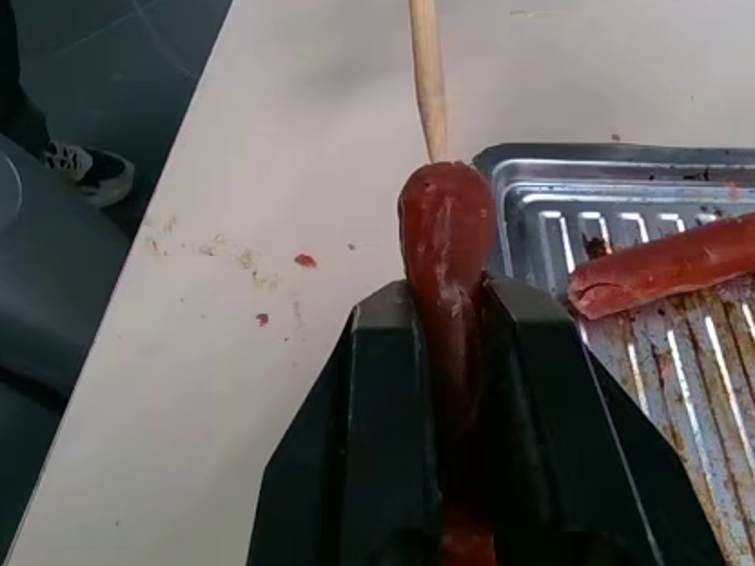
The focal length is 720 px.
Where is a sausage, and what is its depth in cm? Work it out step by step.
Position in the image: (719, 251)
Endpoints: (704, 226), (720, 282)
Span in the image = √((720 - 704)² + (282 - 226)²) = 58 px
Physical span ≈ 1.6 cm
Depth = focal length × physical span / span in the image = 720 × 1.6 / 58 = 19.9 cm
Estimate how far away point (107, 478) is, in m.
0.166
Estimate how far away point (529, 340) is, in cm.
7.3
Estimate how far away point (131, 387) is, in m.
0.179
